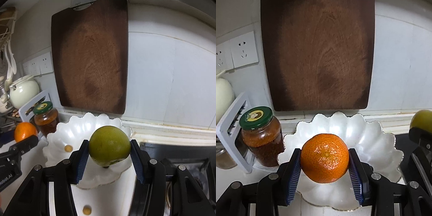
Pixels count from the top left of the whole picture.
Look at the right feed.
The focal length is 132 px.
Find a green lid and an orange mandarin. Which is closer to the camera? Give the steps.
Green lid: at (257, 118), depth: about 25.9 cm
Orange mandarin: at (324, 158), depth: about 9.5 cm
Comparison: 9.5 < 25.9
Closer: orange mandarin
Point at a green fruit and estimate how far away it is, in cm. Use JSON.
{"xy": [425, 122], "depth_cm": 12.5}
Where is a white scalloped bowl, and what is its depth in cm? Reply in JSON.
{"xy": [371, 141], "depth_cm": 35.7}
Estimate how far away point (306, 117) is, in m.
0.422
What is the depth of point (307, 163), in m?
0.097
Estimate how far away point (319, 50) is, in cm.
27.5
